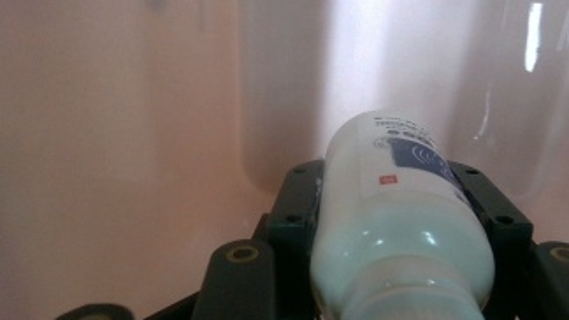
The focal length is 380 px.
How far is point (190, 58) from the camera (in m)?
0.161
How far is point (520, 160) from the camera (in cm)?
17.7
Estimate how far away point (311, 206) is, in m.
0.084
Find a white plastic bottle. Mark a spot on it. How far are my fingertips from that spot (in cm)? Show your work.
Where the fingertips would meet: at (373, 197), depth ≈ 11.2 cm
White plastic bottle: at (403, 261), depth ≈ 6.3 cm
Ahead = object depth - fingertip depth = 6.3 - 11.2 = -4.9 cm
Right of the fingertips ≈ 0.1 cm
Down from the fingertips ≈ 0.8 cm
Straight-line distance = √(ahead² + right² + down²) = √((-4.9)² + 0.1² + 0.8²) = 5.0 cm
